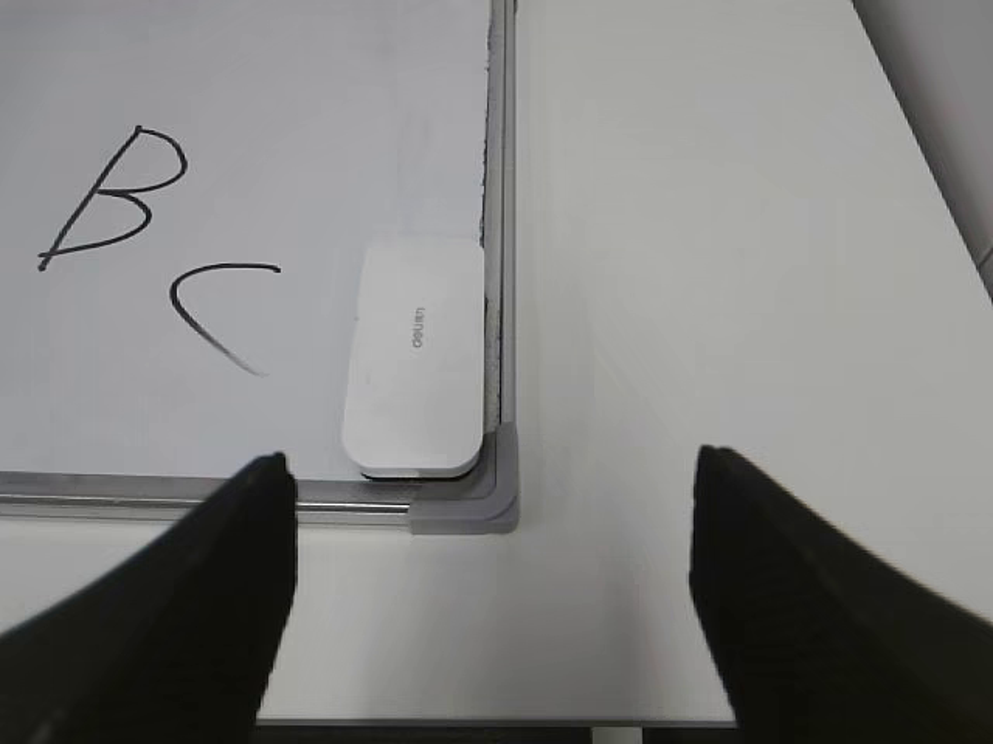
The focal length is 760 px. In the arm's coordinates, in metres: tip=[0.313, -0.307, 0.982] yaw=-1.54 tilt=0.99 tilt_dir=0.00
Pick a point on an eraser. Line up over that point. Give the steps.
Eraser: at (416, 357)
Going straight down, the gripper lands at: (462, 693)
Offset right in the image ~ -0.022 m
Offset up in the image ~ 0.141 m
Image right, in the arm's axes = (cos(yaw), sin(yaw)) = (cos(-1.54), sin(-1.54)) = (0.031, -1.000)
Image up, in the arm's axes = (-sin(yaw), cos(yaw)) = (1.000, 0.031)
Move = offset right * image right + offset up * image up = -0.022 * (0.031, -1.000) + 0.141 * (1.000, 0.031) = (0.140, 0.026) m
Goal = tip + move = (0.313, -0.307) + (0.140, 0.026) = (0.453, -0.281) m
Distance to move = sqrt(0.140**2 + 0.026**2) = 0.142 m
Lined up to begin with (within 0.02 m)? 0.142 >= 0.02, so no
